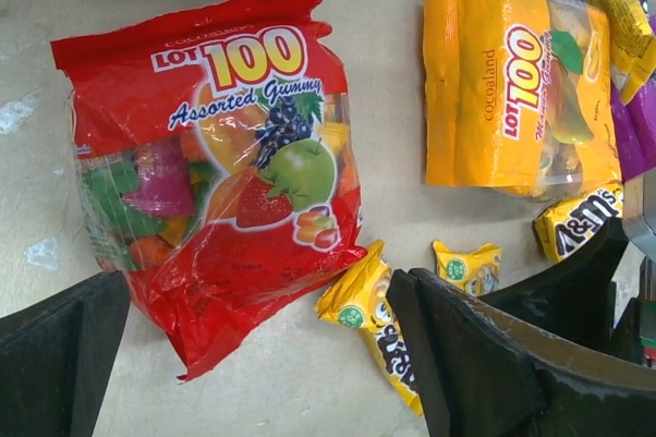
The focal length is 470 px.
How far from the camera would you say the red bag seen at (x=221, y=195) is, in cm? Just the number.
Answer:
19.7
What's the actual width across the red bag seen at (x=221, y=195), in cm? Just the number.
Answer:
12.8
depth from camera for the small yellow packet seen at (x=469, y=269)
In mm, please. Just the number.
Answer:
342
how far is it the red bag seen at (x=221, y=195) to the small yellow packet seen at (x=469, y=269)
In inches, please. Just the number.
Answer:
8.8
